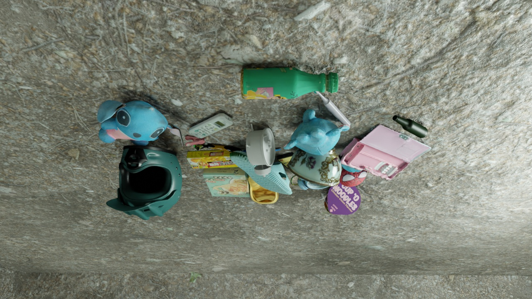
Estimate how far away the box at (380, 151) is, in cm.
114.2
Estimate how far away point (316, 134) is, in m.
0.920
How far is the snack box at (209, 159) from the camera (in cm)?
120.6
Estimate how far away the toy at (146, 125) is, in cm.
98.0
